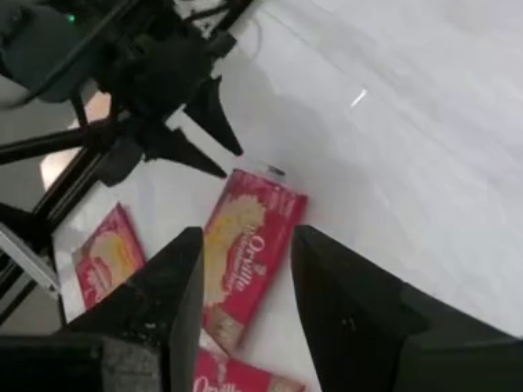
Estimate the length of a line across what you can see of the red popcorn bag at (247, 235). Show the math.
Real size ~ 15.6 cm
Opposite edges: (204, 329), (273, 181)
Size in the image = sqrt((273 - 204)**2 + (329 - 181)**2) = 163 px
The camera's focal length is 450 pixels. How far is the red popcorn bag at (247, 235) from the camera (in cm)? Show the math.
Distance = focal length * real size / size in the image = 450 * 15.6 / 163 = 43.1 cm
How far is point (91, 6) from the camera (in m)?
0.35
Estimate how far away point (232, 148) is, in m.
0.43
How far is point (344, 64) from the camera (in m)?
0.45
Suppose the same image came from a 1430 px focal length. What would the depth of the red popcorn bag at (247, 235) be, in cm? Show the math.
Distance = focal length * real size / size in the image = 1430 * 15.6 / 163 = 136.9 cm
